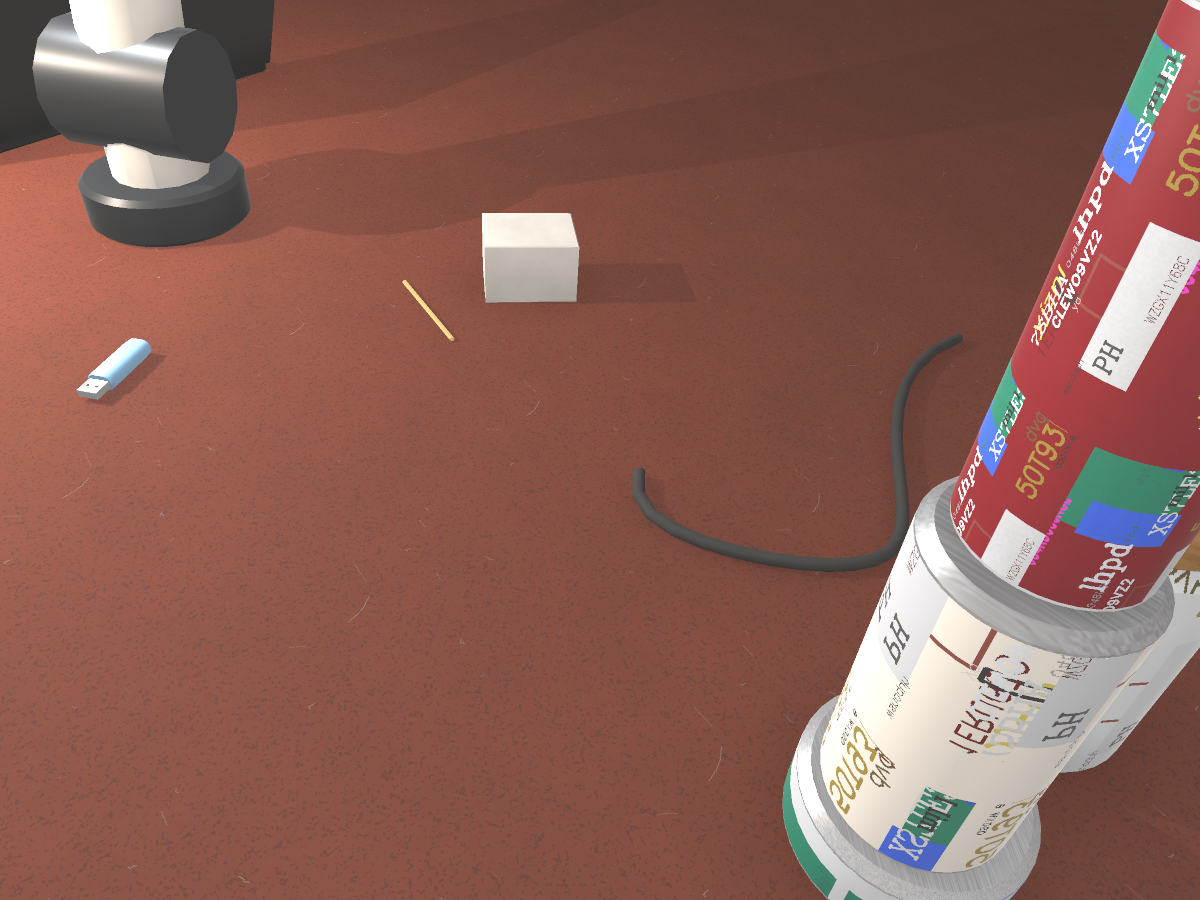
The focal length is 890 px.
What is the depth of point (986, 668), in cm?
22.5
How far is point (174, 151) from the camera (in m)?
0.60
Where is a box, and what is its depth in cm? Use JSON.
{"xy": [529, 257], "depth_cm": 58.9}
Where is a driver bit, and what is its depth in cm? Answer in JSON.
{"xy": [428, 310], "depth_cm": 58.9}
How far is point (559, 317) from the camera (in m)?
0.60
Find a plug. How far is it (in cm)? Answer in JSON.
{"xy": [115, 369], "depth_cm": 50.7}
